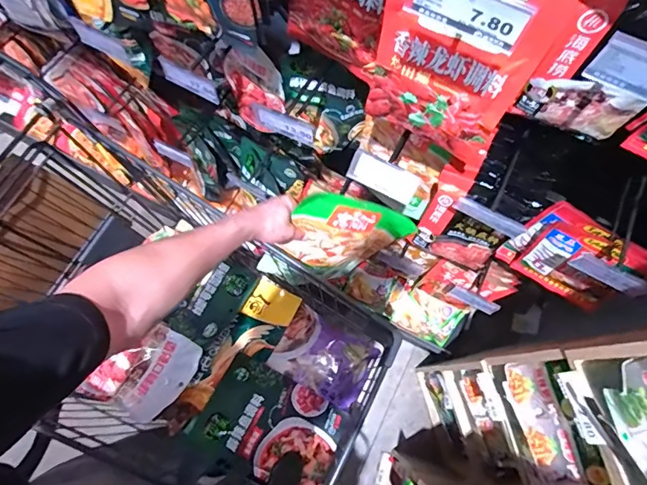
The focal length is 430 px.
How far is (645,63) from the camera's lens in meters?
0.321

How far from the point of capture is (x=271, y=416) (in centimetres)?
82.9

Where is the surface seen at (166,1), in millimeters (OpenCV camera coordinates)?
(-227, -348, 625)

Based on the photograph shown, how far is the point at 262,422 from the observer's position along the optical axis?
822 millimetres

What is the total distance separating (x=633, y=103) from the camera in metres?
0.514

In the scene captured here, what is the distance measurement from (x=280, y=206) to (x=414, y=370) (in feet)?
3.061

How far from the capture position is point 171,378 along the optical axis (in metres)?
0.855

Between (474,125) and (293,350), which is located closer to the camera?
(474,125)

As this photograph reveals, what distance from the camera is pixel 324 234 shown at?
0.722 meters

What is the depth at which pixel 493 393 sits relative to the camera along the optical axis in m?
0.845

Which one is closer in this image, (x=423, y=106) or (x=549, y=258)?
(x=423, y=106)

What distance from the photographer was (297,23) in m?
0.649

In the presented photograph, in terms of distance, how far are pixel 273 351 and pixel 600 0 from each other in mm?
755

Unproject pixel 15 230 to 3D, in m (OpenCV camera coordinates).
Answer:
(-0.540, -0.022, 0.761)

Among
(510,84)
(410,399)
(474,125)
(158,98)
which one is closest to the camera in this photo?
(510,84)

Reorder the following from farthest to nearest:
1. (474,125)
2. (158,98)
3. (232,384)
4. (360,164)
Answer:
(158,98)
(232,384)
(360,164)
(474,125)

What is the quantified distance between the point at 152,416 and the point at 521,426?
681mm

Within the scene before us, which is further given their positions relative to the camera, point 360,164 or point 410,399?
point 410,399

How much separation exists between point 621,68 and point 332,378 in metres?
0.706

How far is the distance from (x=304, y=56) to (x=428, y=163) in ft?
0.938

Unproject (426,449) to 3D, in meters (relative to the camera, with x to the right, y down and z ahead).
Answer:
(0.304, 0.612, 1.282)

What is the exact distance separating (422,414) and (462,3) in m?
1.246

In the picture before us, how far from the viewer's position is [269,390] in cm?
85.2
